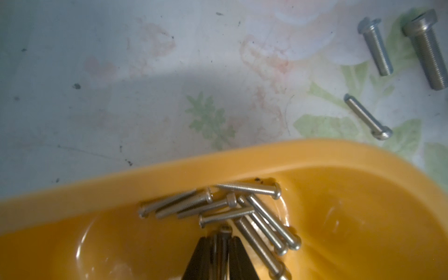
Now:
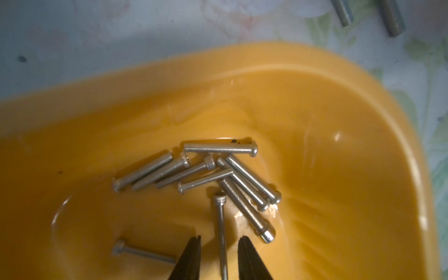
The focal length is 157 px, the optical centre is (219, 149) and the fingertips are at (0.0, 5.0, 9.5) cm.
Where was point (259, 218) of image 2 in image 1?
[274, 261]
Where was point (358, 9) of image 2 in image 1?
[398, 60]
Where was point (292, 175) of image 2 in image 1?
[313, 223]
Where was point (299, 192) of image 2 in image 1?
[319, 242]
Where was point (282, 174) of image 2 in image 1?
[303, 220]
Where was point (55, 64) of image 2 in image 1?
[103, 92]
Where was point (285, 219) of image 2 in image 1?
[301, 265]
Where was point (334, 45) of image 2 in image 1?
[369, 93]
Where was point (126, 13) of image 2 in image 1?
[171, 52]
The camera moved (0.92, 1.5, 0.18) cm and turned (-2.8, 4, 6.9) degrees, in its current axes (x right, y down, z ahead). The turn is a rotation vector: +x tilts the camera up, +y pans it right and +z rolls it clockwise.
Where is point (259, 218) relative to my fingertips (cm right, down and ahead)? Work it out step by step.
Match in image 1: (274, 261)
Lens distortion: small, but non-square pixels can throw off triangulation
Depth ~ 10.1 cm
Right of the camera ~ 2.6 cm
Down from the camera ~ 4.1 cm
From the fingertips = (right, down, depth) - fingertips = (2.6, 4.1, 10.1) - (0.0, 5.0, 9.5) = (2.6, -0.9, 0.6) cm
Would closing now pinch that exact spot? maybe
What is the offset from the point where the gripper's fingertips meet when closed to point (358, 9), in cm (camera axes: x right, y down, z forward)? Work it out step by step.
Match in image 1: (398, 60)
Lens distortion: small, but non-square pixels can throw off triangulation
Depth ~ 10.8 cm
Right of the camera ~ 9.5 cm
Down from the camera ~ -9.0 cm
From the fingertips = (right, down, depth) - fingertips = (9.5, -9.0, 10.8) - (0.0, 5.0, 9.5) = (9.5, -14.0, 1.3) cm
Would closing now pinch that exact spot? no
